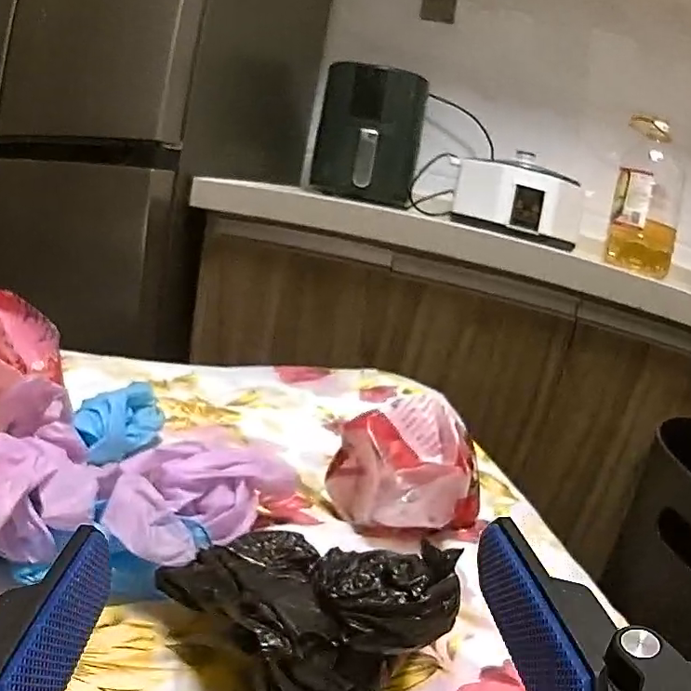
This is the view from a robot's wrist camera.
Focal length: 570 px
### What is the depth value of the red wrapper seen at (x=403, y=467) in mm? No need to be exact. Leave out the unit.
296

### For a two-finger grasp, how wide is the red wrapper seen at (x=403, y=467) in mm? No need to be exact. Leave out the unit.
86

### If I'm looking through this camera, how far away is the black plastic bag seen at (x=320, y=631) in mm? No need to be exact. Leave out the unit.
150

